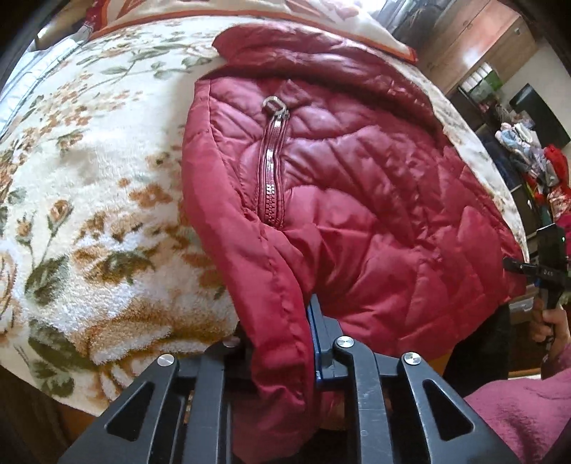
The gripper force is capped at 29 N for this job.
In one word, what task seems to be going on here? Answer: folding
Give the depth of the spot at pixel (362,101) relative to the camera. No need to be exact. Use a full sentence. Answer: Relative to the camera, the spot at pixel (362,101) sits at a depth of 0.24 m.
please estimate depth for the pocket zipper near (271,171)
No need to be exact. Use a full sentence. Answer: The estimated depth of the pocket zipper near (271,171) from the camera is 0.15 m.
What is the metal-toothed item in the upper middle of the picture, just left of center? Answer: a zipper
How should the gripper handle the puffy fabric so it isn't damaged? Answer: Pinch a fold gently and move it slowly so the fabric doesn't snag or tear.
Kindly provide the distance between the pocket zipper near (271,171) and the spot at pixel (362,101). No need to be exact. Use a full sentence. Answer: As the crow flies, the pocket zipper near (271,171) to the spot at pixel (362,101) is 0.20 m.
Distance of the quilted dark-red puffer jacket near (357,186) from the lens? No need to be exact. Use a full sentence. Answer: Along the camera's viewing axis, the quilted dark-red puffer jacket near (357,186) is 0.17 m out.
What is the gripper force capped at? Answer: 29 N
